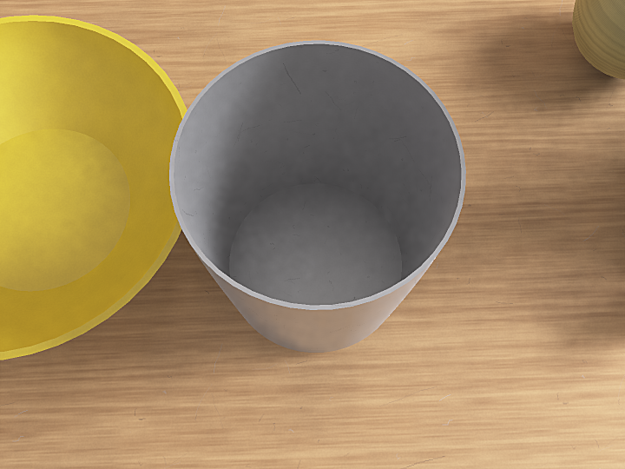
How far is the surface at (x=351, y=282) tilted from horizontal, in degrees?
0°
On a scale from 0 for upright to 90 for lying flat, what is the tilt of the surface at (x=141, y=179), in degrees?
50°
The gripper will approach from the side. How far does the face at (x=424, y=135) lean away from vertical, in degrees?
3°
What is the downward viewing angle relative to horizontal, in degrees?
70°
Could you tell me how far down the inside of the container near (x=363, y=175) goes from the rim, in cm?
11.0 cm
